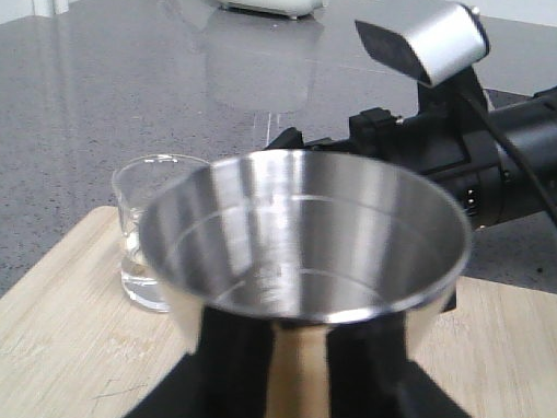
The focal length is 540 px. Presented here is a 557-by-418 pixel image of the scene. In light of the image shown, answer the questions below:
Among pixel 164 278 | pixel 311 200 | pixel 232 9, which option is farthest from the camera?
pixel 232 9

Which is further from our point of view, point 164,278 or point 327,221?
point 327,221

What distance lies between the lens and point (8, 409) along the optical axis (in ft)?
0.67

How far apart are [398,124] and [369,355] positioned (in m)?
0.20

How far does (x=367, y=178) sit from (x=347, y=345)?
3.8cm

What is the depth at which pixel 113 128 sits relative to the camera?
0.47 m

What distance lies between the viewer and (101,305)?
0.839 ft

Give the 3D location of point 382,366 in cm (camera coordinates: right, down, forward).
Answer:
(1.5, 2.2, 7.7)

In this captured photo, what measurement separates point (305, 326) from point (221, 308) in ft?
0.03

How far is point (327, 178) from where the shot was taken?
10.1 cm

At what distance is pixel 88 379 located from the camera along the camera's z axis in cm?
21.9

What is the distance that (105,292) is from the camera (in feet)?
0.86

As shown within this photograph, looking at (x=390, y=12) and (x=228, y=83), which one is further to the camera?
(x=228, y=83)

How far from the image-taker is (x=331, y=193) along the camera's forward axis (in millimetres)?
102

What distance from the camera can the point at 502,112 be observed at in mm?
258

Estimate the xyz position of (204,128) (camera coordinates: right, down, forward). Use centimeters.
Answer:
(-6.8, -7.3, 49.3)

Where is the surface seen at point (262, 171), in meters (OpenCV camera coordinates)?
(-0.003, -0.007, 0.100)

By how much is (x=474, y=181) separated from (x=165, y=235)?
188mm

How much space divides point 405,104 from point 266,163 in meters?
0.55

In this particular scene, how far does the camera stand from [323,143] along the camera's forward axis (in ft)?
1.04

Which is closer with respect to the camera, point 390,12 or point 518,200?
point 390,12

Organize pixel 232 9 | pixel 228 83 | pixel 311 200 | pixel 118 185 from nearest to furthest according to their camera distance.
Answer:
pixel 311 200 → pixel 118 185 → pixel 228 83 → pixel 232 9
